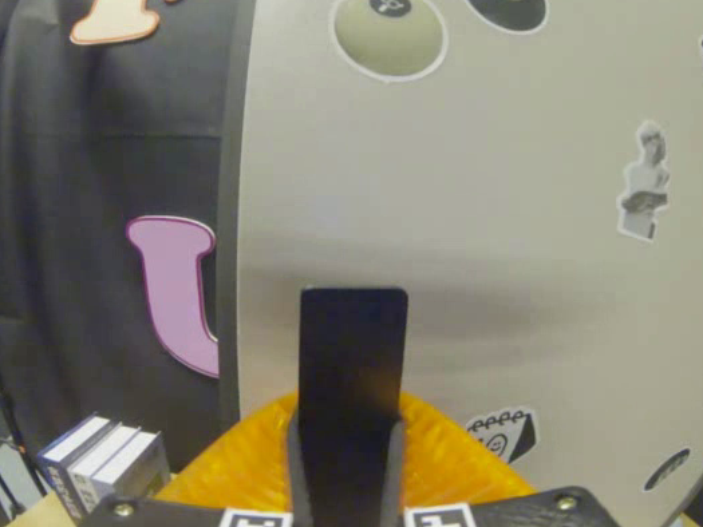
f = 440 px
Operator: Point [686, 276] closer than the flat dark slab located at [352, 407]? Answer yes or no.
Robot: no
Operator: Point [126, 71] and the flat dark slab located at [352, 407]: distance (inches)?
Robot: 24.9
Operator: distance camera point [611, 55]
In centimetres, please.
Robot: 17.9
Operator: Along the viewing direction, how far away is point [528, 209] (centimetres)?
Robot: 18.1
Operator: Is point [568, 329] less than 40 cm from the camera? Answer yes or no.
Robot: yes
